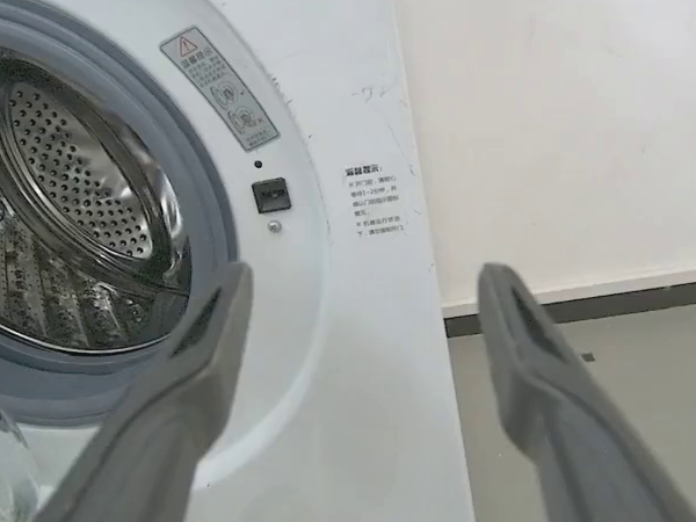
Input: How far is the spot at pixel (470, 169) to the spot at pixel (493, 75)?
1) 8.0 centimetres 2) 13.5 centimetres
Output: 2
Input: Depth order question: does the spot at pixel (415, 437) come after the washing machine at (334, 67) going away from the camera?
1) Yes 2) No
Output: 1
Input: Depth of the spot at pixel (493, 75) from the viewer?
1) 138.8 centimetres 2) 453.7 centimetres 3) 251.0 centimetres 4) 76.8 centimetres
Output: 4
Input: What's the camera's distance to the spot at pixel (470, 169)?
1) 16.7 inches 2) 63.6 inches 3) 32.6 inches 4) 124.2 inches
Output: 3
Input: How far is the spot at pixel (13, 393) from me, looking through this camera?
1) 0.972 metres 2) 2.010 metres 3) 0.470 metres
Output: 3
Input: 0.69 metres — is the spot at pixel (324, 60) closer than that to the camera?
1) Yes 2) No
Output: 1
